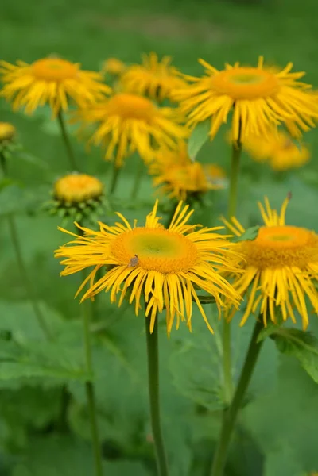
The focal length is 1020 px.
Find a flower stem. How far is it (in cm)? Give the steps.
Pixel: (227, 324)
Edges: (225, 402), (234, 143)
Span in the image = √((234 − 225)² + (402 − 143)²) = 259 px
Actual span ≈ 12.8 cm
Depth = focal length × actual span ÷ span in the image = 1020 × 12.8 ÷ 259 = 50.4 cm
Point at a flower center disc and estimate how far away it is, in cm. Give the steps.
Pixel: (155, 250)
Edges: (112, 243), (196, 256)
Span in the image = √((196 − 112)² + (256 − 243)²) = 85 px
Actual span ≈ 3.4 cm
Depth = focal length × actual span ÷ span in the image = 1020 × 3.4 ÷ 85 = 40.8 cm
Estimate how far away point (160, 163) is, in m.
0.57
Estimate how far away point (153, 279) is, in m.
0.40
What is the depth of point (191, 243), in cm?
42.1
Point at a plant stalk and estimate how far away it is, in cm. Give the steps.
Pixel: (156, 397)
Edges: (148, 317), (160, 474)
Span in the image = √((160 − 148)² + (474 − 317)²) = 157 px
Actual span ≈ 6.8 cm
Depth = focal length × actual span ÷ span in the image = 1020 × 6.8 ÷ 157 = 44.2 cm
